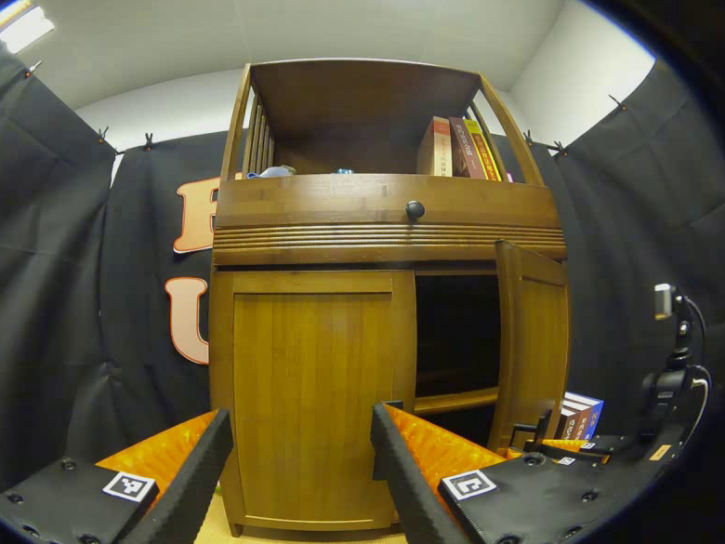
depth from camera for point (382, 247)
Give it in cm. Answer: 40.2 cm
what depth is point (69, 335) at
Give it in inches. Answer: 21.9 in
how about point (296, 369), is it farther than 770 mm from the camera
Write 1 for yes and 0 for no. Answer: 0
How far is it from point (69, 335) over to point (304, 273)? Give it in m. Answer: 0.851 m
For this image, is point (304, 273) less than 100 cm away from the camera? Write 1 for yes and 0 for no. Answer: 1
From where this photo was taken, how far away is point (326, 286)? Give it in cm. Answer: 38.7 cm
